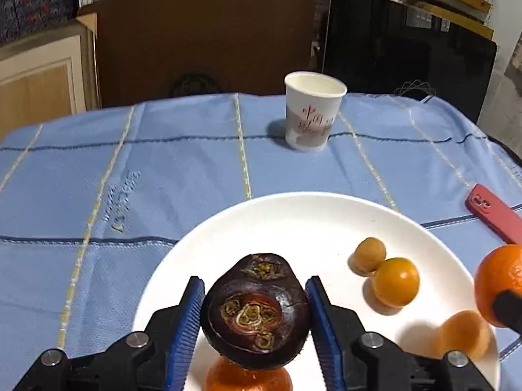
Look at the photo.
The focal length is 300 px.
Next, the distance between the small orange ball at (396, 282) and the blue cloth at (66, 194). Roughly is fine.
I get 13in.
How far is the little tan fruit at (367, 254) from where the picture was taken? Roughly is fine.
Depth: 8in.
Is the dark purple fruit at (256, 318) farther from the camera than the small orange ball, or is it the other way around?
Probably the small orange ball.
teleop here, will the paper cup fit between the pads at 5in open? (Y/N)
Y.
